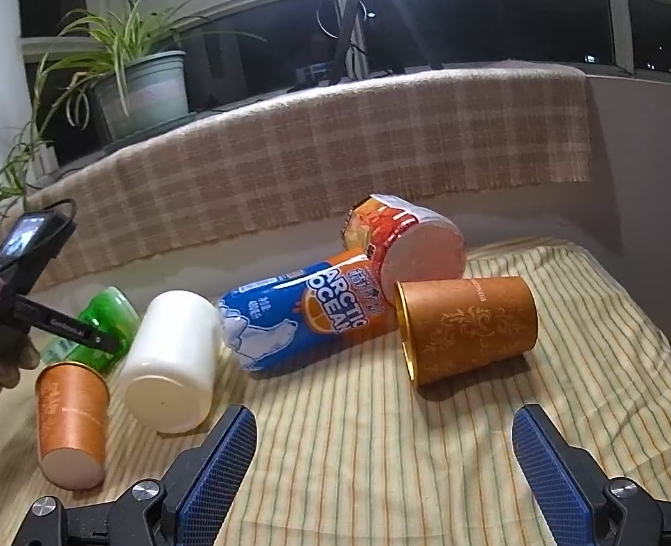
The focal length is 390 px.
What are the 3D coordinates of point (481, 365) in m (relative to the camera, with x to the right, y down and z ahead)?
(0.090, 0.057, 0.229)

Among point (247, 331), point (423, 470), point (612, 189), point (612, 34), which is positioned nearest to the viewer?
point (423, 470)

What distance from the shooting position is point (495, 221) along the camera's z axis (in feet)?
1.327

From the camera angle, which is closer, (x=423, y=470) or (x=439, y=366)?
(x=423, y=470)

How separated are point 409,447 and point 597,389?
0.416ft

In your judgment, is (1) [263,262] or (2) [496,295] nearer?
(2) [496,295]

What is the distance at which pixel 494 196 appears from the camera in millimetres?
391

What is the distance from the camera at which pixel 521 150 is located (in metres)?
0.361

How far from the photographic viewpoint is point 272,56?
102.6cm

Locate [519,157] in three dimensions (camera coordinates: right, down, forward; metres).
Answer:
(0.187, -0.124, 0.365)

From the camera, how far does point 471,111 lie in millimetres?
349

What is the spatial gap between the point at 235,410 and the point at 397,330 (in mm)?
218

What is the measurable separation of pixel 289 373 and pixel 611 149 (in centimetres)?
41.9

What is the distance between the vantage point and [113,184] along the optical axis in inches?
15.60

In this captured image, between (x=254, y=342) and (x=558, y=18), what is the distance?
1.274 metres

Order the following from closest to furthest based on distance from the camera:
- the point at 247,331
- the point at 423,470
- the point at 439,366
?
the point at 423,470
the point at 439,366
the point at 247,331

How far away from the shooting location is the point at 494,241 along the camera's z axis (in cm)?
41.5

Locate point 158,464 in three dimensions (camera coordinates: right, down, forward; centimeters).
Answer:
(-13.0, 13.1, 23.5)

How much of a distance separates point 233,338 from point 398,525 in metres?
0.169

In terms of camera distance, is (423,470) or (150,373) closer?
(423,470)

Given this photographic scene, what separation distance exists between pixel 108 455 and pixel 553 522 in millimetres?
306

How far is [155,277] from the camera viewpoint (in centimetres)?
45.4

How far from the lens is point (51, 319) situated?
0.249 m
